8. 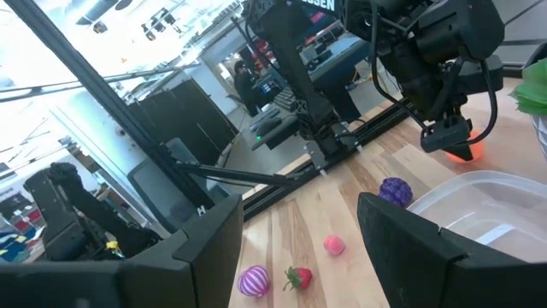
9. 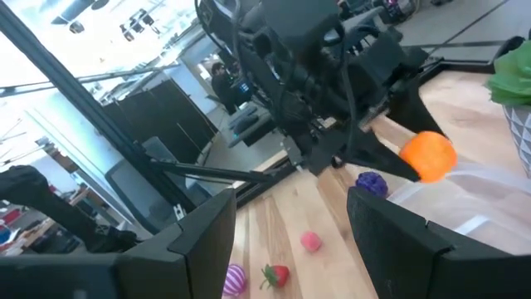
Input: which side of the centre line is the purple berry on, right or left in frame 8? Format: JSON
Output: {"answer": "right"}
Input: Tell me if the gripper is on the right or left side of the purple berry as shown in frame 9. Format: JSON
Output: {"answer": "left"}
